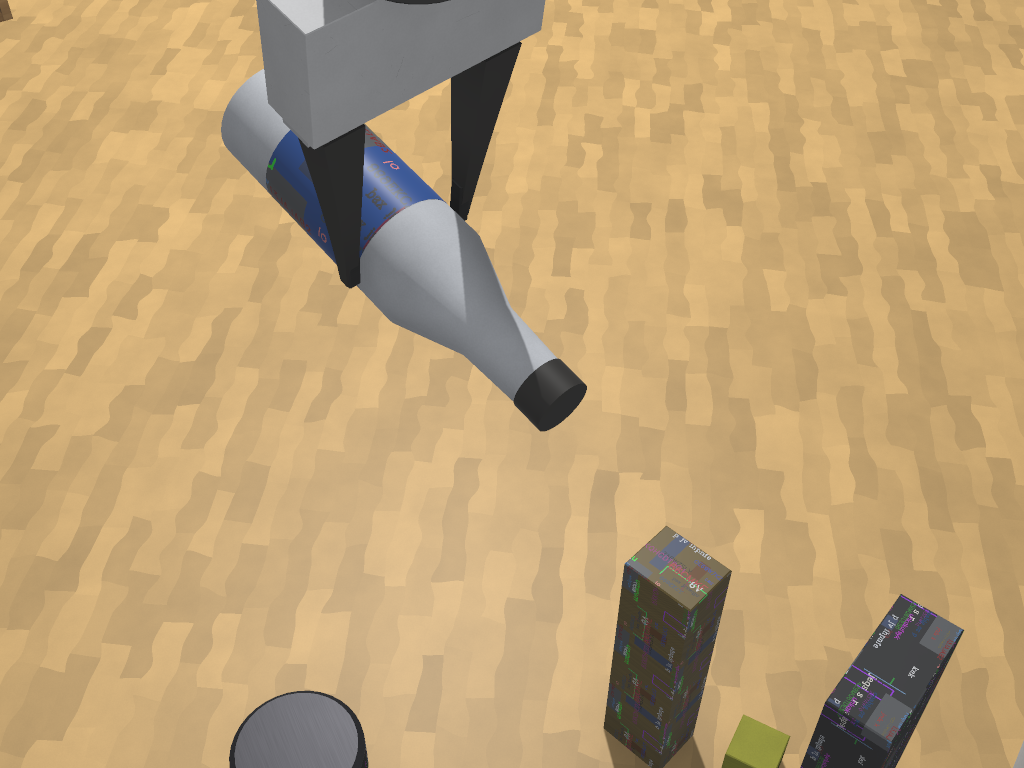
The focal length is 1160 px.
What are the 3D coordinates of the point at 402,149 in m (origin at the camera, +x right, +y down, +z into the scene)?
(-0.121, -0.258, 1.274)

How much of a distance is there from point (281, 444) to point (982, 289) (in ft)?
2.216

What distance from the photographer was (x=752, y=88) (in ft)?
4.509

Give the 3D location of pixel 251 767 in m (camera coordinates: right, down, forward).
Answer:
(-0.162, 0.238, 0.717)

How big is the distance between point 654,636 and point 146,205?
0.775m

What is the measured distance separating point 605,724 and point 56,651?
1.273ft

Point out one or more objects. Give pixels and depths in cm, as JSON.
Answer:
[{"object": "bottle", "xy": [410, 258], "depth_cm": 53.3}]

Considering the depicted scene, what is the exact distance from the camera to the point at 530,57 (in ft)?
4.667

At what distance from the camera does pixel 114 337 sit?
1051 millimetres

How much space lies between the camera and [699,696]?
73.4 cm

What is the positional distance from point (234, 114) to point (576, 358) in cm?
50.7

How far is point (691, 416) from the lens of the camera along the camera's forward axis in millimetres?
986

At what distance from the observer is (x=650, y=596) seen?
647 mm

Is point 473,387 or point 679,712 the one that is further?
point 473,387

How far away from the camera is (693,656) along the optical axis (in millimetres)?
675

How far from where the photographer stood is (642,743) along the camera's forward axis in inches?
29.41

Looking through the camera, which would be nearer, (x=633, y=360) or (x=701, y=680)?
(x=701, y=680)

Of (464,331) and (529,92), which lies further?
(529,92)
